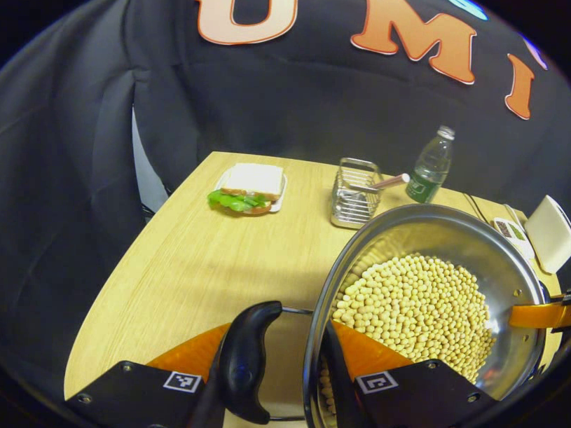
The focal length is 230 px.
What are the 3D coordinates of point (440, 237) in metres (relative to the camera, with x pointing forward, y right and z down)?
(0.193, 0.163, 0.027)

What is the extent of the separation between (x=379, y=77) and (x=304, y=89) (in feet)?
0.568

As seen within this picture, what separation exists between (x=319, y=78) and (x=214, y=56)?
24.6 centimetres

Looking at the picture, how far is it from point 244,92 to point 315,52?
19.8cm

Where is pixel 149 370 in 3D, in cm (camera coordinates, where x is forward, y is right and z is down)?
(5.6, -5.4, 7.1)

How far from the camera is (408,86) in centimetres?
36.9

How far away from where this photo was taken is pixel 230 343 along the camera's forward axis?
9.8 centimetres

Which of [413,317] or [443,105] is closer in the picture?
[413,317]

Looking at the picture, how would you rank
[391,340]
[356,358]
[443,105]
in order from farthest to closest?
[443,105], [391,340], [356,358]

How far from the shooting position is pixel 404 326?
15.2cm

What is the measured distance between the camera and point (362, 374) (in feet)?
0.223

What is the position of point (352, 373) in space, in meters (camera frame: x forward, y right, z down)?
(0.070, 0.030, 0.078)

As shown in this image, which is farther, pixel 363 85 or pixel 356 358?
pixel 363 85

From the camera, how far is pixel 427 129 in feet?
1.432

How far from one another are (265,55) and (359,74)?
0.206m

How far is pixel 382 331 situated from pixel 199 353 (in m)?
0.142

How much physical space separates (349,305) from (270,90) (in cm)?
49.4

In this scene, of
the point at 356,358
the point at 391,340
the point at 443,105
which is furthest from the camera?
the point at 443,105

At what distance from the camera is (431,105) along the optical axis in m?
0.385

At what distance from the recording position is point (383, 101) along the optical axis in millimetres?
414

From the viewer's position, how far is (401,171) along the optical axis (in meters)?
0.554

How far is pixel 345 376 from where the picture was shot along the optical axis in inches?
2.72
